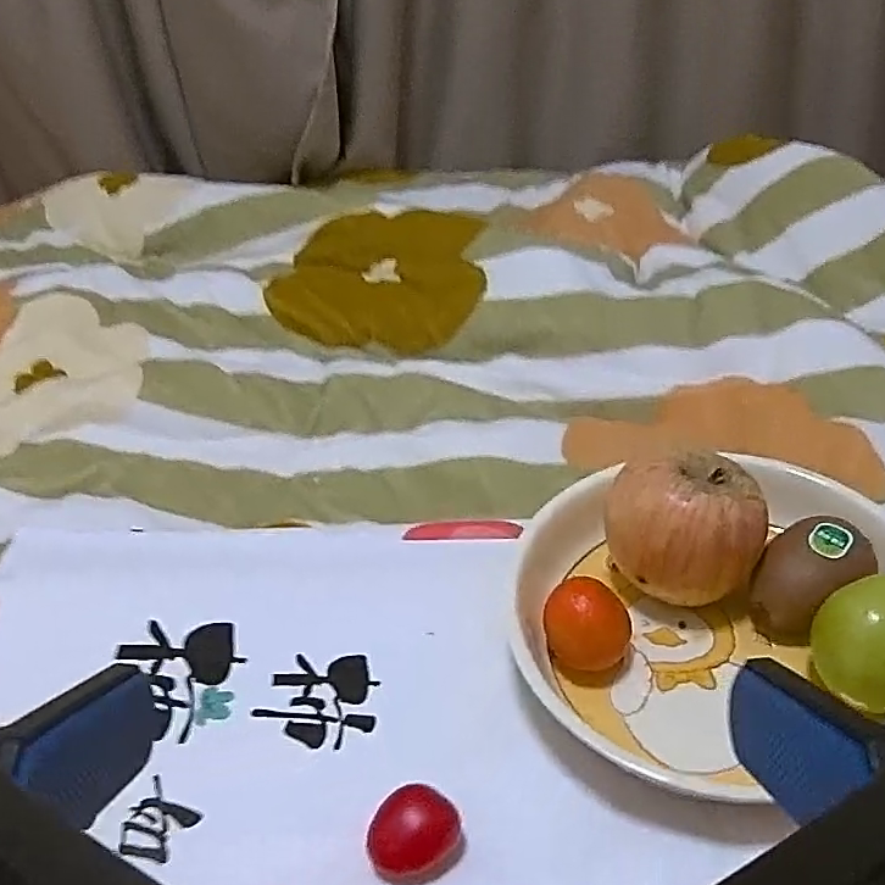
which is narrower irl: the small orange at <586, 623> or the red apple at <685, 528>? small orange
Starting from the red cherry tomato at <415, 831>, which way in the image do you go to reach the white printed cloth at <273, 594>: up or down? up
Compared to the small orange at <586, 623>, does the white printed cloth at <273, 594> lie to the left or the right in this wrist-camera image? left
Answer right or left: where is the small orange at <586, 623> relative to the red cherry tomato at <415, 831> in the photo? right
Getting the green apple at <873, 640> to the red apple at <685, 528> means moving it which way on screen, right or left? left
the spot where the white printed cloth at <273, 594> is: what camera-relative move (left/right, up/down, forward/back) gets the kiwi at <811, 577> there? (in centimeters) left 24, down 1, forward 6
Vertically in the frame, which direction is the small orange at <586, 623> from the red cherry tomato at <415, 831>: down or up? up
